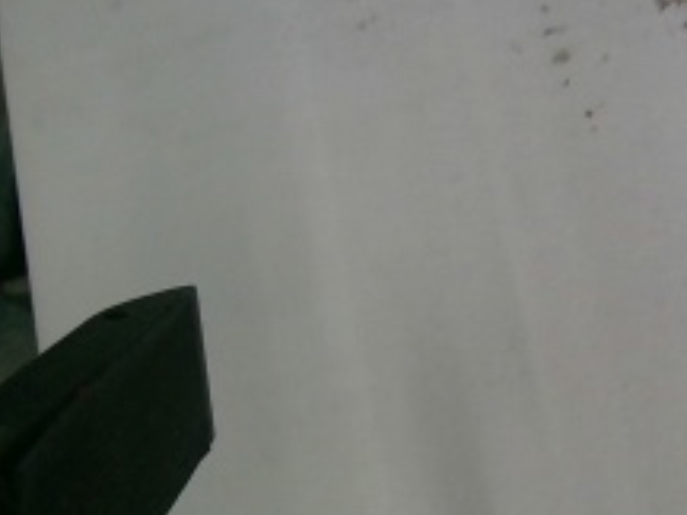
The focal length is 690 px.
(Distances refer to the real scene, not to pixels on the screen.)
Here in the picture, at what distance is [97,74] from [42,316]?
0.082 meters

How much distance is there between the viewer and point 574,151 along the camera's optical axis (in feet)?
0.719

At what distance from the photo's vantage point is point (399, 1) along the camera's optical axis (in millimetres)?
241

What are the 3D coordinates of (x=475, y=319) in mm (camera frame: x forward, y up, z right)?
(210, -19, 41)

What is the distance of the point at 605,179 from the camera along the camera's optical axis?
0.215 m

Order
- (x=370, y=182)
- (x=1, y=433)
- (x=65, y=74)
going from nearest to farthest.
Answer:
(x=1, y=433) < (x=370, y=182) < (x=65, y=74)

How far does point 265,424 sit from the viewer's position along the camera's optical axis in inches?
8.34

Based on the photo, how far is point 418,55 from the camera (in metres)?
0.235

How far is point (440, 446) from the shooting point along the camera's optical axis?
0.665 feet

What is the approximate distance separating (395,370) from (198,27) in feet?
0.443

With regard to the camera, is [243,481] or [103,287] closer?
[243,481]

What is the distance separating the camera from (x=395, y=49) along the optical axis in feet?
0.777

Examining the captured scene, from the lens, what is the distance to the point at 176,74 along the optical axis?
245 millimetres

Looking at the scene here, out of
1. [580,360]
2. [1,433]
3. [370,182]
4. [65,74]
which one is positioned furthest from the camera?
[65,74]

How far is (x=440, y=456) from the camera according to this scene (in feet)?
0.663

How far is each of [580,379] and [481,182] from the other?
70 millimetres

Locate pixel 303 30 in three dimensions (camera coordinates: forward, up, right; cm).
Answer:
(24.3, 7.7, -1.2)

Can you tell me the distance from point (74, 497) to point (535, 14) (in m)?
0.215

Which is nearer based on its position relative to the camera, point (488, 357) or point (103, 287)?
point (488, 357)

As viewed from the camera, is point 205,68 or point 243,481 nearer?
point 243,481

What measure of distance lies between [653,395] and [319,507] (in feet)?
0.344

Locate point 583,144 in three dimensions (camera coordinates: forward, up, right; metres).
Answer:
(0.219, 0.037, 0.079)

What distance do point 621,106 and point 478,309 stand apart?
0.085 metres
